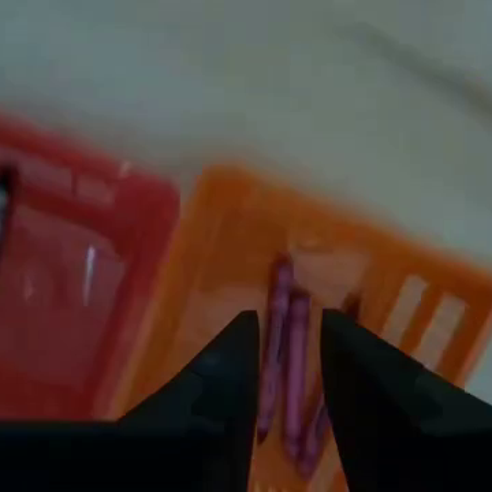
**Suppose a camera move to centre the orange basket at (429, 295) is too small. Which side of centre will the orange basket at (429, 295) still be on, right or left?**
right

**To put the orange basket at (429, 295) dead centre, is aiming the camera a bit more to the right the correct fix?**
yes

